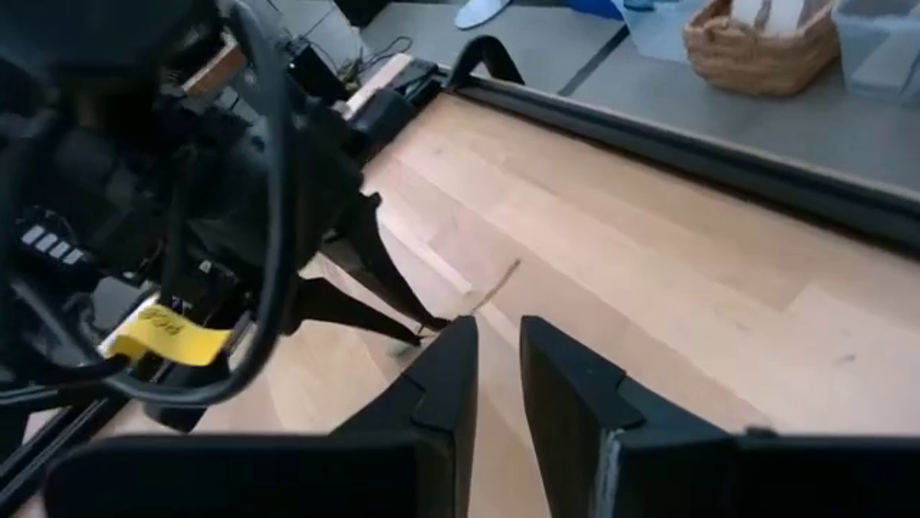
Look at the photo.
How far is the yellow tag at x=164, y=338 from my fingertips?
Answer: Roughly 3.6 inches.
